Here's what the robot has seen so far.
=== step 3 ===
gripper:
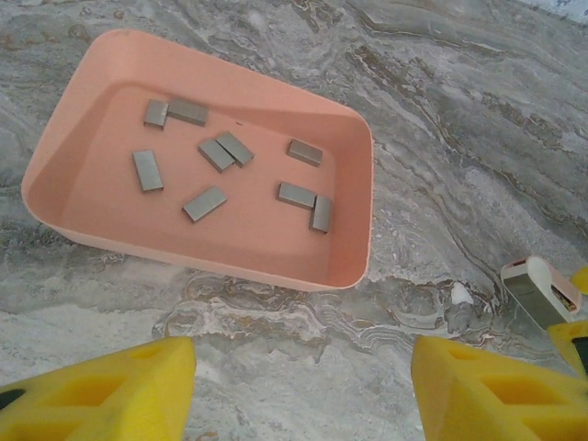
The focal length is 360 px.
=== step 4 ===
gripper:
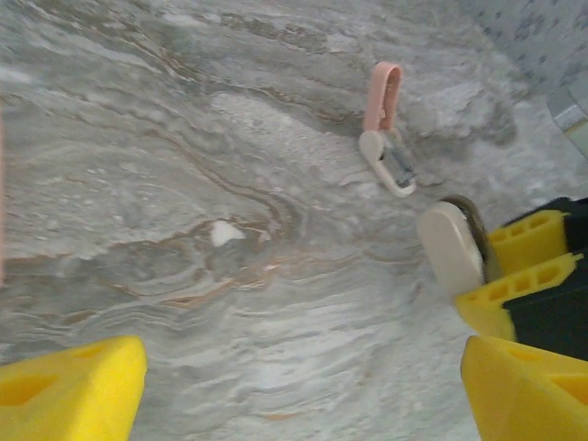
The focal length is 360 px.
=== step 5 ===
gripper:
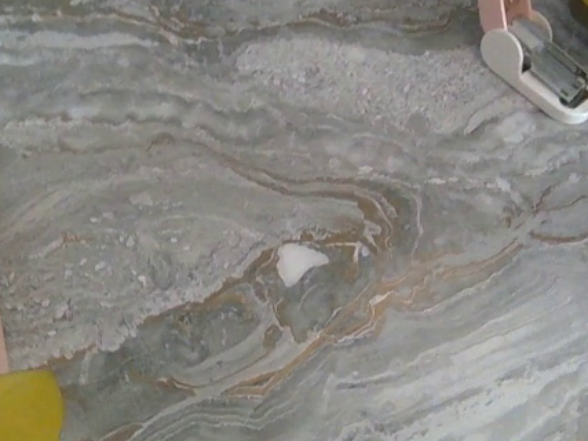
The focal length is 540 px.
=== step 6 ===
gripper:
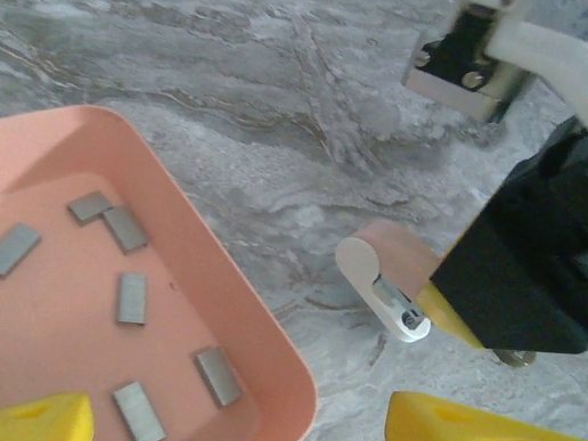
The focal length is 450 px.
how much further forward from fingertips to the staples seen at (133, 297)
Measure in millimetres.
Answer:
113 mm
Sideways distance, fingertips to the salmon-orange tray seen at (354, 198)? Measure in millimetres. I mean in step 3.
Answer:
35 mm to the right
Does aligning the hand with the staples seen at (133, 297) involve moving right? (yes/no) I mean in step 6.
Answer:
no
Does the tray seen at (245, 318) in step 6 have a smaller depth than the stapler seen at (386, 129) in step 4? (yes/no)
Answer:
yes
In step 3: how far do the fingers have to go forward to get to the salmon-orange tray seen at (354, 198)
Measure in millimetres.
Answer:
162 mm
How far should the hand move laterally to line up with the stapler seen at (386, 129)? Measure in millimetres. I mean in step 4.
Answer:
74 mm to the right
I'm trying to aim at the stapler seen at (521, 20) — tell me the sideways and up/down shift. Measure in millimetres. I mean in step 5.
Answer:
100 mm to the right, 35 mm up
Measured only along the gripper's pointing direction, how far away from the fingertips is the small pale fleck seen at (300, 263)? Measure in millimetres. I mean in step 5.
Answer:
127 mm
